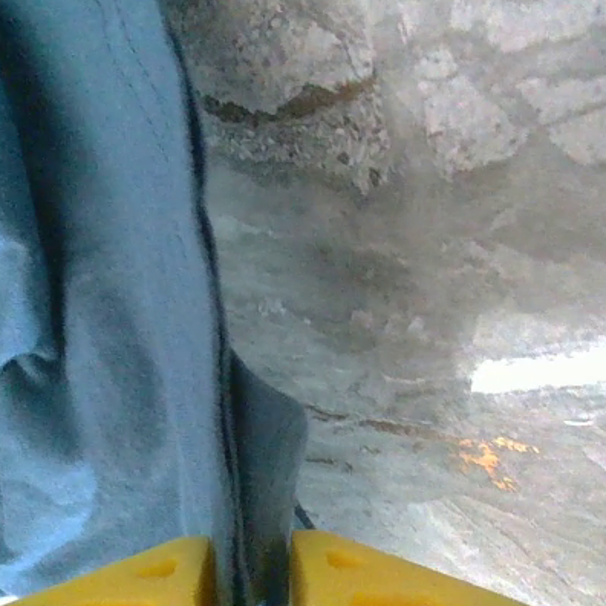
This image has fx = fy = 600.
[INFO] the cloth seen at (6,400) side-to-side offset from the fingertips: 6 cm left
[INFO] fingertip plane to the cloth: 6 cm
